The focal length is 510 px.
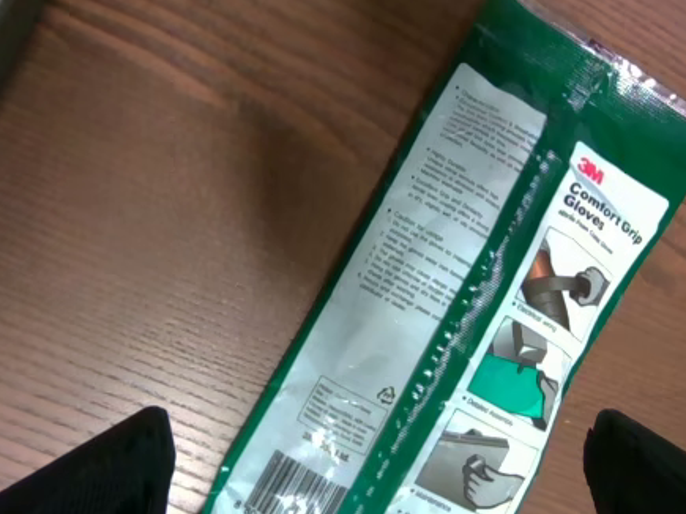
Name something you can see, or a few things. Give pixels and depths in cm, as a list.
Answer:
- pack (500, 287): 22.9 cm

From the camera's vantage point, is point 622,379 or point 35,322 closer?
point 35,322

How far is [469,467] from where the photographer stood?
0.750 ft

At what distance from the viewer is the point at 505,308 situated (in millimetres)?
230

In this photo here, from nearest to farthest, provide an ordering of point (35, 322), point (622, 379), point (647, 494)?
point (647, 494), point (35, 322), point (622, 379)

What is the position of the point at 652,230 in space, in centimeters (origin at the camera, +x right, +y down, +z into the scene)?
(15.6, -1.3, 24.7)

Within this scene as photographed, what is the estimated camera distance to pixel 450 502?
0.749ft

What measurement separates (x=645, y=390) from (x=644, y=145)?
12.8cm

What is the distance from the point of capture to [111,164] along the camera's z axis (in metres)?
0.228

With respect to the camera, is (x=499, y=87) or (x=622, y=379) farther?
(x=622, y=379)

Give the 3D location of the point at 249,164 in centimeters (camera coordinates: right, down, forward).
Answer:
(-4.2, -4.2, 23.5)

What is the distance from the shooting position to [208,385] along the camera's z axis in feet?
0.764

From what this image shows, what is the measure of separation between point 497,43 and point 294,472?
8.63 inches

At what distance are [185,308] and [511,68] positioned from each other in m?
0.189

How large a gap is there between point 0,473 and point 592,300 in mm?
274

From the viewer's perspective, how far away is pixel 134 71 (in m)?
0.229

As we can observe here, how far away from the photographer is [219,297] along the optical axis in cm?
23.3

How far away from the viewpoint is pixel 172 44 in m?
0.230
